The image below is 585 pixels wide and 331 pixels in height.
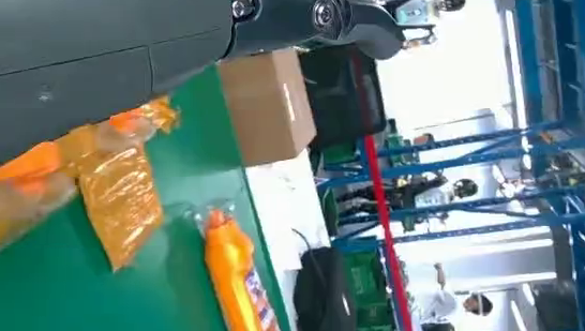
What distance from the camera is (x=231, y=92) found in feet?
2.699

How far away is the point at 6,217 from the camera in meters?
0.349

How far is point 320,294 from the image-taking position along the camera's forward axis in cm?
99.3

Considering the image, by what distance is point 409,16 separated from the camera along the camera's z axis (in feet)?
11.256

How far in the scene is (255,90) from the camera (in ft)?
2.683

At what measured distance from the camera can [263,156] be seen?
0.840 meters

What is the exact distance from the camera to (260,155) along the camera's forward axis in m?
0.840
